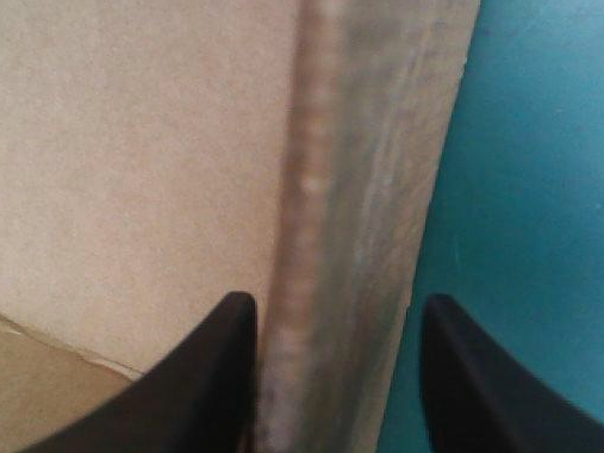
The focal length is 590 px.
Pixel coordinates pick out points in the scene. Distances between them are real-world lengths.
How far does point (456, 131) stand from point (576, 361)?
0.066 metres

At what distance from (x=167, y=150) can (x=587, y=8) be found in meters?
0.118

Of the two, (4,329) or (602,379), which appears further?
(4,329)

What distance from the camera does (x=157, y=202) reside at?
0.596 feet

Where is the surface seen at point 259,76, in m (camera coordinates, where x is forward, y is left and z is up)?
(0.158, 0.012, 0.041)

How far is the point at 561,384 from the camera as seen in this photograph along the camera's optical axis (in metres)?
0.154

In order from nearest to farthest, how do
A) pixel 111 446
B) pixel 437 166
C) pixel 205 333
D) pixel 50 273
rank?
pixel 111 446 → pixel 205 333 → pixel 437 166 → pixel 50 273

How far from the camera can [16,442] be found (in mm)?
192

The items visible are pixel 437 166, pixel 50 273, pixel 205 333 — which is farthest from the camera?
pixel 50 273

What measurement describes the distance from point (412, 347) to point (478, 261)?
33 millimetres

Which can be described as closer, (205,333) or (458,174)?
(205,333)

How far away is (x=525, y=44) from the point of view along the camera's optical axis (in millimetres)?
136

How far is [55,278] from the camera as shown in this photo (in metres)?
0.209

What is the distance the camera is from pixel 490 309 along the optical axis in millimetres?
156

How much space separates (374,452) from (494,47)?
120mm

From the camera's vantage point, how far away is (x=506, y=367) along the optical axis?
0.091m

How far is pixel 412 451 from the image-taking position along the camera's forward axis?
0.176 meters

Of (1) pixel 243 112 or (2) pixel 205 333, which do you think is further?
(1) pixel 243 112

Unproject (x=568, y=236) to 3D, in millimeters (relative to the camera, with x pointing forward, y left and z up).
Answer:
(144, -66, -3)

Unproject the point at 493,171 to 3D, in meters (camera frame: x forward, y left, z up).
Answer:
(0.147, -0.049, 0.014)

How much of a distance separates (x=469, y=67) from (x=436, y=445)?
0.287 ft

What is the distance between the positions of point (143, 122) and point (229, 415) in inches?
4.06

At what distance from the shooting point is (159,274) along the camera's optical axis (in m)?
0.192
